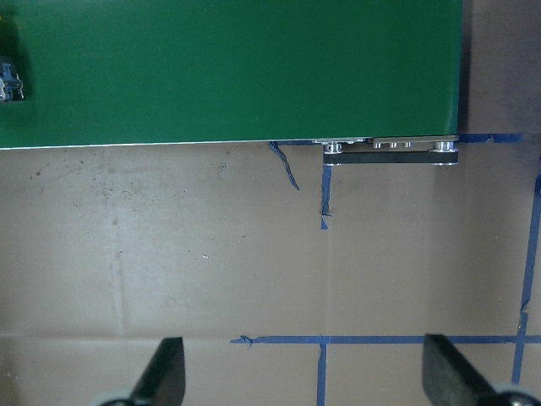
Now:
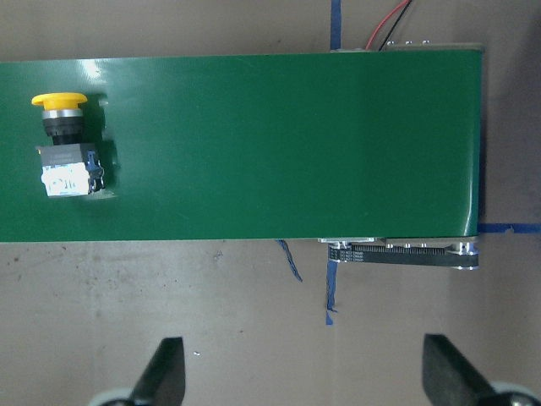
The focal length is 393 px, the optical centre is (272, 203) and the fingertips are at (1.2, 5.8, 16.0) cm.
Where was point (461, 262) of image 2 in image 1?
[442, 159]
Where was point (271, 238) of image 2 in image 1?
[266, 139]
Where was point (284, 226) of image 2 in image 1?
[277, 126]
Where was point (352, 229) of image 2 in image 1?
[342, 129]
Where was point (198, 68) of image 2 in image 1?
out of view
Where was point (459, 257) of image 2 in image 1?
[440, 155]
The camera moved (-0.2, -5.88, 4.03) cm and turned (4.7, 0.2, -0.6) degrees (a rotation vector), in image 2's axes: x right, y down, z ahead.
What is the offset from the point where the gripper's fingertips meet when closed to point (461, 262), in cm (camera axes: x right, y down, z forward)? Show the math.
In image 1: (442, 159)
Lens distortion: small
Without the rotation = (442, 159) rotated by (-4.7, -0.2, 0.6) degrees = (440, 193)
Parallax in y = 193 − 262 = -69 px
Pixels from centre = 193 − 203 = -10 px
Depth = (focal length × move down − pixels from centre × move ahead) / parallax = (393 × (-5.88) − (-10) × 4.03) / (-69) = (-2310.84 − (-40.3)) / (-69) = -2270.54 / (-69) = 32.9 cm
Right of the camera = (x − centre x) × depth / focal length = (461 − 272) × 32.9 / 393 = 15.8 cm
Down from the camera = (y − centre y) × depth / focal length = (262 − 203) × 32.9 / 393 = 4.9 cm
Offset = (right, down, depth) − fingertips = (15.8, 4.9, 32.9) − (1.2, 5.8, 16.0) = (14.6, -0.9, 16.9) cm
Is that point where the fingertips would close? no
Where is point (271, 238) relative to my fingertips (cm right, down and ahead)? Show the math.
In image 1: (266, 139)
Lens distortion: small
Without the rotation = (266, 139) rotated by (-4.7, -0.2, 0.6) degrees = (265, 172)
Parallax in y = 172 − 238 = -66 px
Pixels from centre = 172 − 203 = -31 px
Depth = (focal length × move down − pixels from centre × move ahead) / parallax = (393 × (-5.88) − (-31) × 4.03) / (-66) = (-2310.84 − (-124.93)) / (-66) = -2185.91 / (-66) = 33.1 cm
Right of the camera = (x − centre x) × depth / focal length = (271 − 272) × 33.1 / 393 = -0.1 cm
Down from the camera = (y − centre y) × depth / focal length = (238 − 203) × 33.1 / 393 = 2.9 cm
Offset = (right, down, depth) − fingertips = (-0.1, 2.9, 33.1) − (1.2, 5.8, 16.0) = (-1.3, -2.9, 17.1) cm
Is that point where the fingertips would close? no
